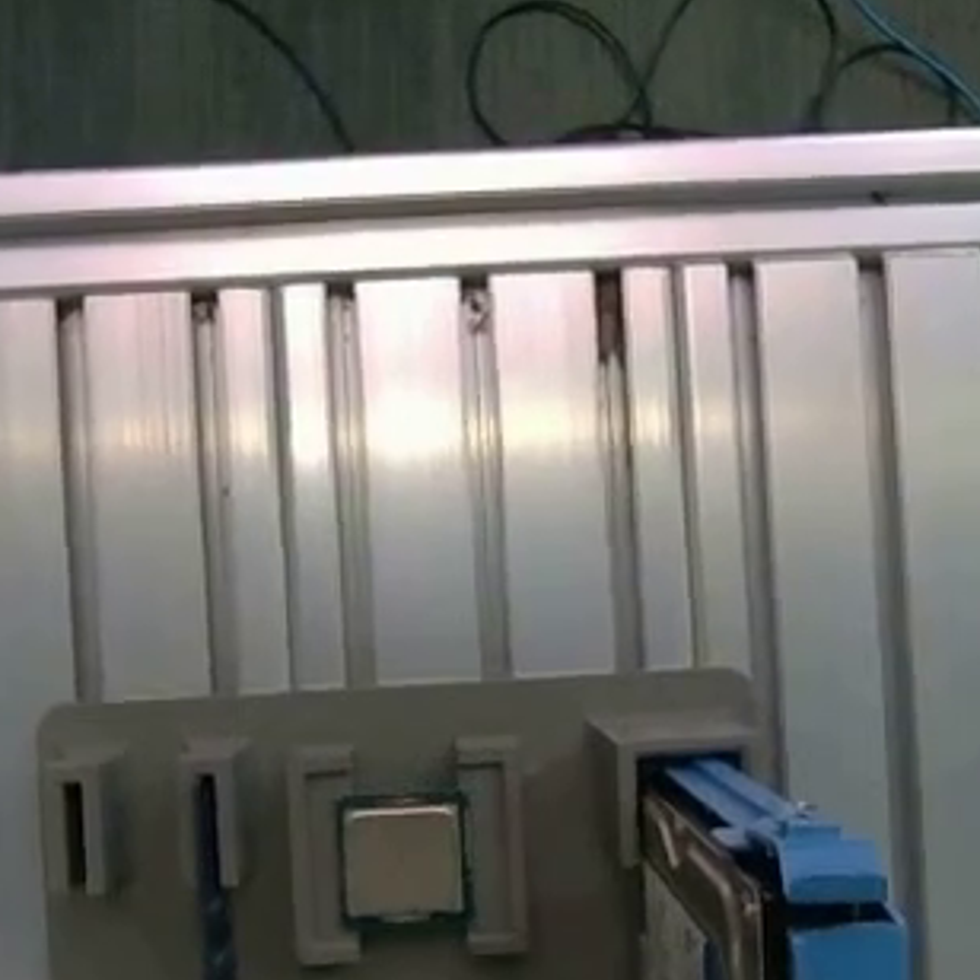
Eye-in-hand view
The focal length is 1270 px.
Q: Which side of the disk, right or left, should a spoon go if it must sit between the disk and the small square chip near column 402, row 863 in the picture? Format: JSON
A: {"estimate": "left"}
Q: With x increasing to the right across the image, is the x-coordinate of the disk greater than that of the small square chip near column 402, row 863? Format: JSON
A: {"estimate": "yes"}
